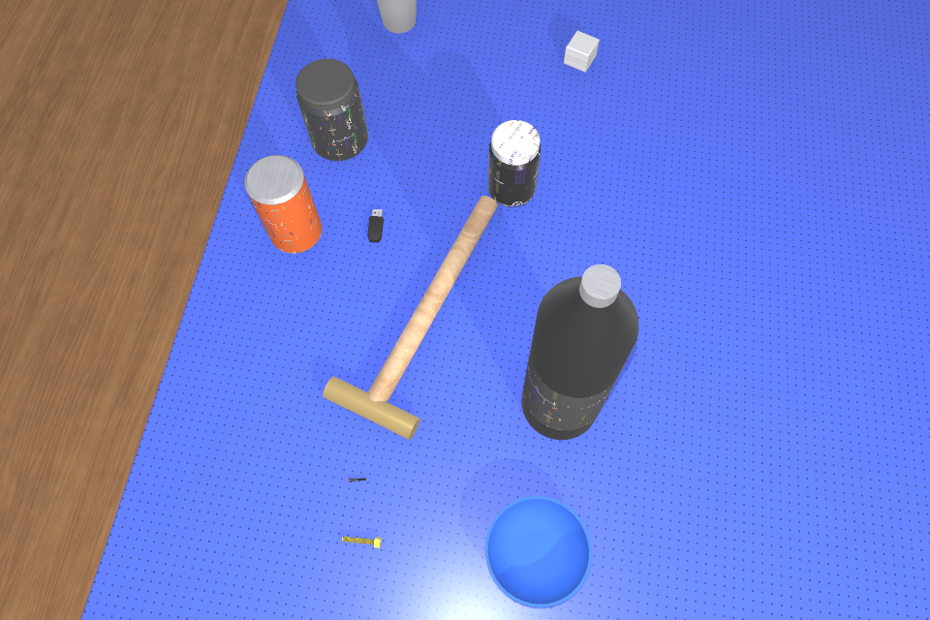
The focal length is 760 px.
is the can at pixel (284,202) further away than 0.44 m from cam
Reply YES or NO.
YES.
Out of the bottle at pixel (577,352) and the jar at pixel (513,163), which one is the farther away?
jar
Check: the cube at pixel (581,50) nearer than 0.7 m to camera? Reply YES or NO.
NO.
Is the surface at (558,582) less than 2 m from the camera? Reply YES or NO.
YES.
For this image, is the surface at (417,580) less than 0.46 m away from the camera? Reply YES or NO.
NO.
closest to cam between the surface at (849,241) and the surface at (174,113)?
surface at (849,241)
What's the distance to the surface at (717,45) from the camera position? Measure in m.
1.082
